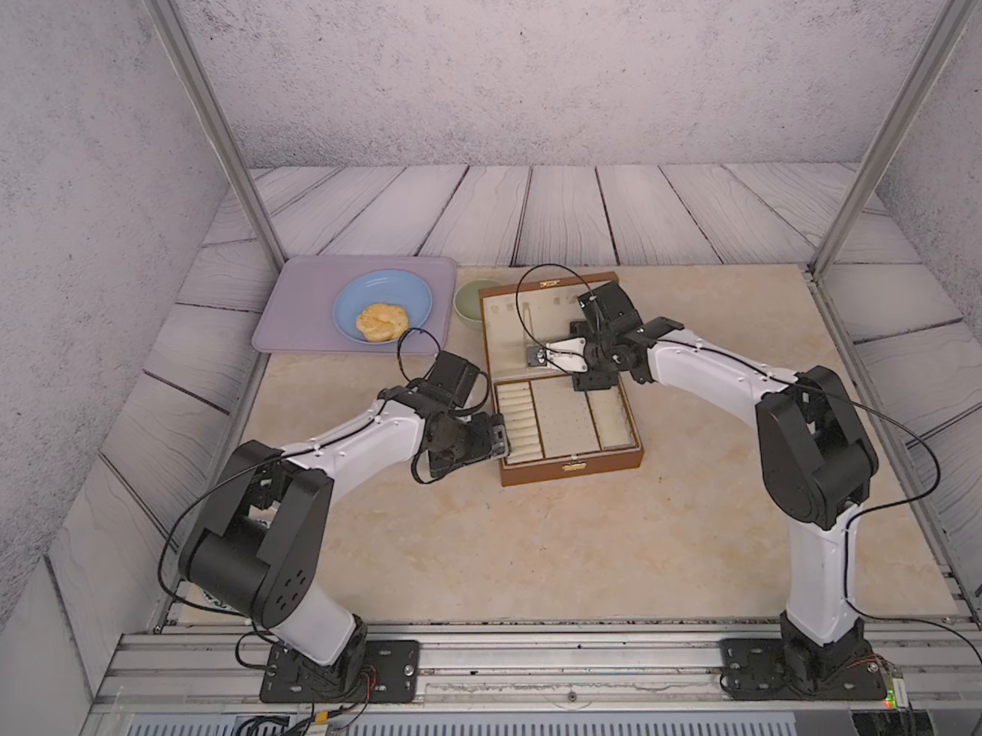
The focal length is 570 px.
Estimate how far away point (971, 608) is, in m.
0.831
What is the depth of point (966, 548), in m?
0.876
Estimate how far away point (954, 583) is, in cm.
83.3
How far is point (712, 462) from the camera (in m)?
0.946
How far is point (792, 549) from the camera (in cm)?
61.0
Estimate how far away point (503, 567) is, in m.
0.836
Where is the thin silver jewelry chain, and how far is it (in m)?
(407, 502), 0.903 m
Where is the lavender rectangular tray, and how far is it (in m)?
(311, 284), 1.208 m
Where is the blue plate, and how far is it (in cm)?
(377, 285), 119.0 cm
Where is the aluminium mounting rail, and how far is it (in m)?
(643, 669), 0.758 m
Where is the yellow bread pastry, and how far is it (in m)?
(380, 322), 1.096 m
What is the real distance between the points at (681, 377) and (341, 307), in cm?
73.6
